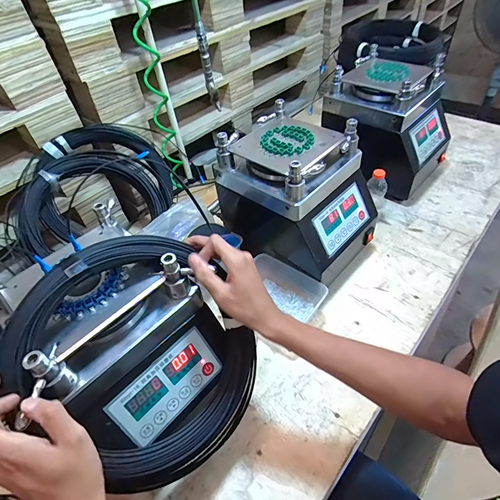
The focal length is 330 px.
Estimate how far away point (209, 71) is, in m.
0.75
